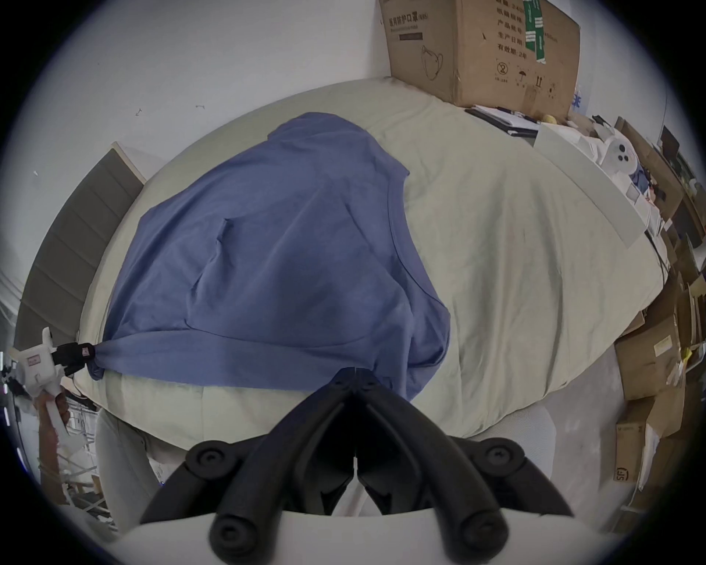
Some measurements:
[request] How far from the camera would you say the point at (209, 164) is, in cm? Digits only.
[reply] 42.2
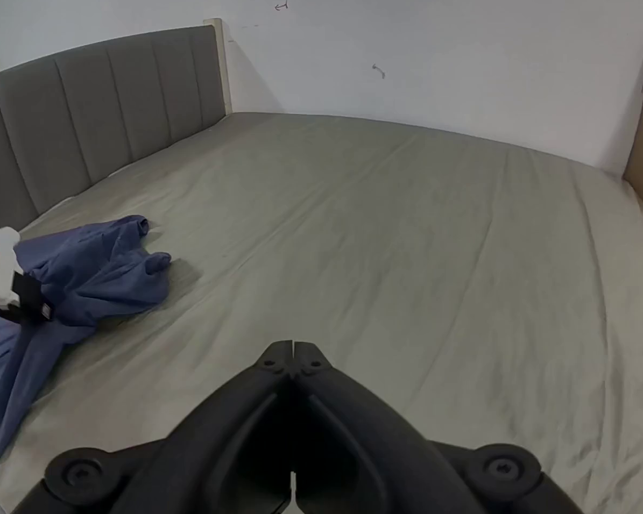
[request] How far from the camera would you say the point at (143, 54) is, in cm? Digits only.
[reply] 62.9
